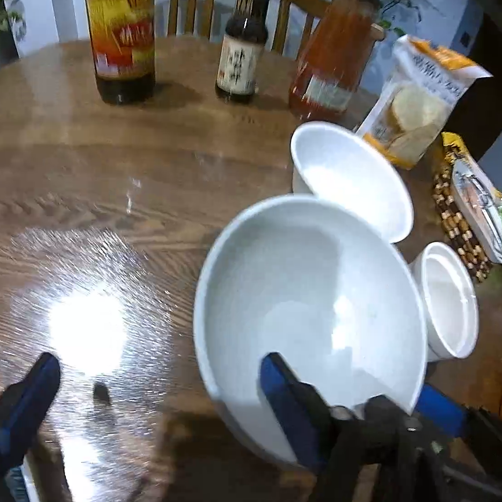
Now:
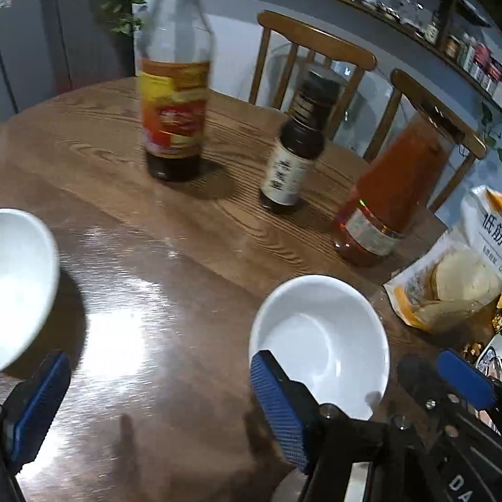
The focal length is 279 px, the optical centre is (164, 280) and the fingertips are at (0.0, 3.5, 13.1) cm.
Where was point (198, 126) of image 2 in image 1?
[149, 44]
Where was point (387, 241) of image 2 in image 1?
[344, 96]
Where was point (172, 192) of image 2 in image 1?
[139, 110]
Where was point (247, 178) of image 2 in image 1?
[199, 85]
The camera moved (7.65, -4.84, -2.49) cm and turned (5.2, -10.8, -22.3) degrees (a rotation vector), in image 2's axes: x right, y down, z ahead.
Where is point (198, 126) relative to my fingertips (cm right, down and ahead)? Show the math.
Same point in image 1: (149, 44)
Lens distortion: too large to triangulate
Depth by eye ≈ 23.0 cm
Right of the camera ≈ 3.1 cm
Down from the camera ≈ -14.3 cm
From the fingertips = (right, down, depth) − fingertips = (3.1, -14.3, 23.0) − (0.0, 3.5, 13.1) = (3.1, -17.8, 9.9) cm
Would the fingertips close on that exact spot? no
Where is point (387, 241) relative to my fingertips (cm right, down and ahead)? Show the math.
Same point in image 1: (344, 96)
Lens distortion: too large to triangulate
Depth by eye ≈ 19.4 cm
Right of the camera ≈ 20.4 cm
Down from the camera ≈ -3.5 cm
From the fingertips = (right, down, depth) − fingertips = (20.4, -3.5, 19.4) − (0.0, 3.5, 13.1) = (20.4, -7.0, 6.3) cm
Would the fingertips close on that exact spot? no
